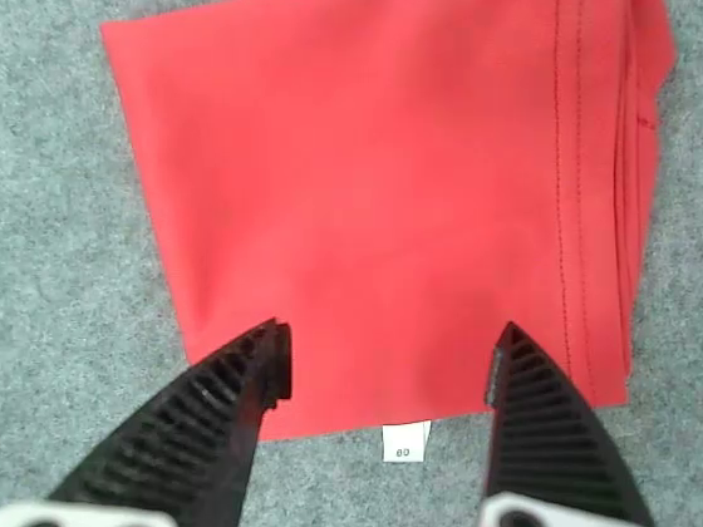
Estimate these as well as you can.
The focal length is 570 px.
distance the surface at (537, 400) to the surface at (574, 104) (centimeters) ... 11.4
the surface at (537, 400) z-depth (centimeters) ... 10.8
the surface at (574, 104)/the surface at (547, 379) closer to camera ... surface at (547, 379)
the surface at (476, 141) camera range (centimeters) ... 19.2
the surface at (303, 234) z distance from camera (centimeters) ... 19.9
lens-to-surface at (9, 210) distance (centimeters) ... 20.8
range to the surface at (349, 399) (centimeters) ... 20.1
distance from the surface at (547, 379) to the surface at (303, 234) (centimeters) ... 10.8
